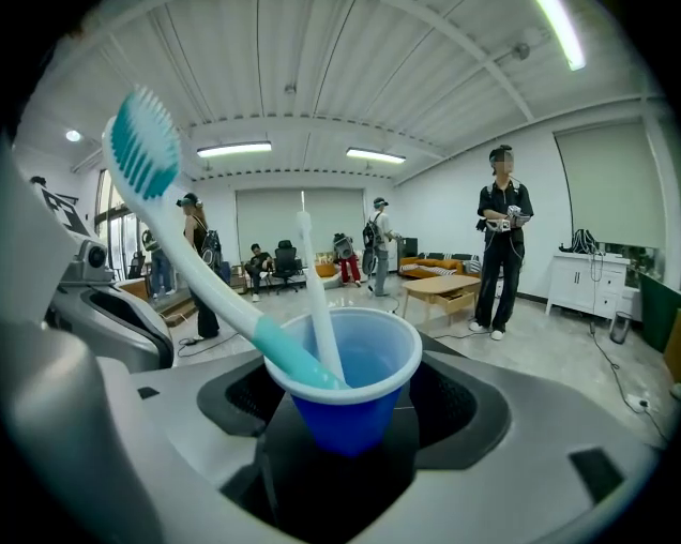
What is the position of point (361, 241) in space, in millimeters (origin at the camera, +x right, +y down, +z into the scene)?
(621, -910, 4743)

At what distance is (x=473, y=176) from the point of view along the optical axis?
229.9 centimetres

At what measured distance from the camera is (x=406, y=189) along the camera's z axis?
4070 millimetres

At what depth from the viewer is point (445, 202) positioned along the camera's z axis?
119.48 inches

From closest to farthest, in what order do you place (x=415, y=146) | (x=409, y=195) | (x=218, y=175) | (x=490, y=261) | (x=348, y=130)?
(x=490, y=261), (x=348, y=130), (x=415, y=146), (x=218, y=175), (x=409, y=195)

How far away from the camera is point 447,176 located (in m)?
2.848

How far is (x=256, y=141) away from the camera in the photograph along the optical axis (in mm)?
1891

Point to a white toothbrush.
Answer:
(315, 302)

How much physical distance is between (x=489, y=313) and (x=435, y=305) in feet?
2.780

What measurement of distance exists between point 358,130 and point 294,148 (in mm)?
1309

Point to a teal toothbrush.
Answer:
(196, 280)

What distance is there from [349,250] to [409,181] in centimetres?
271.3

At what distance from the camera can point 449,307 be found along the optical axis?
120.2 centimetres

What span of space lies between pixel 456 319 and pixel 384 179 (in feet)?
14.483

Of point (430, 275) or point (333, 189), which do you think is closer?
point (430, 275)

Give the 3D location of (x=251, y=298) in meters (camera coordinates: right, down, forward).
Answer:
(-1.911, 0.562, 3.197)

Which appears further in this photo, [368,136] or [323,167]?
[323,167]

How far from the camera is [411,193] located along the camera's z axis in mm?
3915

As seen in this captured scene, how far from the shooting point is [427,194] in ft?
11.301
